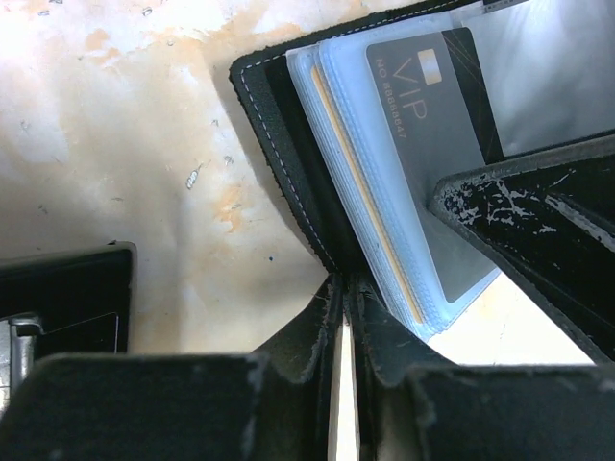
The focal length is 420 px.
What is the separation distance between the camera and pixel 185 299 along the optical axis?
139 mm

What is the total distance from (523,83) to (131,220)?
0.493ft

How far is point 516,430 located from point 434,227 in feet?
0.37

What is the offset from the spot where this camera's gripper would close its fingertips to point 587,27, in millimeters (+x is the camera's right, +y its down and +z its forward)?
(102, -103, 11)

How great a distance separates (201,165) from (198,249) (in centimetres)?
2.7

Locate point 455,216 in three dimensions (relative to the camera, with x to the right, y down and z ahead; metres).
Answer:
(0.045, -0.004, 0.122)

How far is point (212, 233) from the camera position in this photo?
0.455 ft

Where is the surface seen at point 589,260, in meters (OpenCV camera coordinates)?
(0.069, 0.007, 0.095)

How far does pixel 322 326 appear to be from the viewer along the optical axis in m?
0.10

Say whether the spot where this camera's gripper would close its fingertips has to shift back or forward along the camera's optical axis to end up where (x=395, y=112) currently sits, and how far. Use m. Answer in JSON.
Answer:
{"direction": "back", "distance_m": 0.023}

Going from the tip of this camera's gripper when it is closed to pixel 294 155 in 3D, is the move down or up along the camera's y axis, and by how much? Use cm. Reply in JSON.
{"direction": "up", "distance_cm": 4.4}

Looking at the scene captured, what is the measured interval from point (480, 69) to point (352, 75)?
2.41 inches

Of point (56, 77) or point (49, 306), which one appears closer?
point (49, 306)

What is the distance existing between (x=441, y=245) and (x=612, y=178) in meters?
0.06

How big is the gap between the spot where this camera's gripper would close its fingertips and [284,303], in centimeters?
2.3

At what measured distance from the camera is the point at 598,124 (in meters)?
0.16

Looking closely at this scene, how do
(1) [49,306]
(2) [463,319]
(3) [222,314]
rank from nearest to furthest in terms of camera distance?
1. (1) [49,306]
2. (3) [222,314]
3. (2) [463,319]

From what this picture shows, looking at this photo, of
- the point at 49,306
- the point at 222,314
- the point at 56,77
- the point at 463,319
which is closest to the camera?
the point at 49,306

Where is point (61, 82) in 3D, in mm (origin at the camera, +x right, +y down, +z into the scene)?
(-68, -41, 120)

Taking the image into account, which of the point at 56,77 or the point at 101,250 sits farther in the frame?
the point at 56,77

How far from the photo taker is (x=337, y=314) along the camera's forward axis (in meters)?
0.11

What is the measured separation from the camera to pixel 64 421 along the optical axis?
1.26 inches

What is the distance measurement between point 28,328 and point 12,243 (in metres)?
0.05

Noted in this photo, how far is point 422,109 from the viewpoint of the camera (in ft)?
0.43

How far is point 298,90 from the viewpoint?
0.402 ft

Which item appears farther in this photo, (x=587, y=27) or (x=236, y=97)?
(x=587, y=27)

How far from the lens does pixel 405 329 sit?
9.2 centimetres
